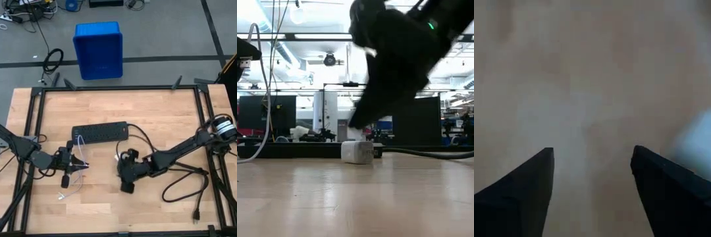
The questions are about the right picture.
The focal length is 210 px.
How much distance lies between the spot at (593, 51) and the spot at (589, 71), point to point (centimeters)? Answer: 2.1 centimeters
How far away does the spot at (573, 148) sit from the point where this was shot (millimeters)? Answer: 154 millimeters
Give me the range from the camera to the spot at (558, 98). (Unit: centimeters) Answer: 16.8 centimeters
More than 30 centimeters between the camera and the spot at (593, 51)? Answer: nope
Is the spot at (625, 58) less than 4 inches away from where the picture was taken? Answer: nope
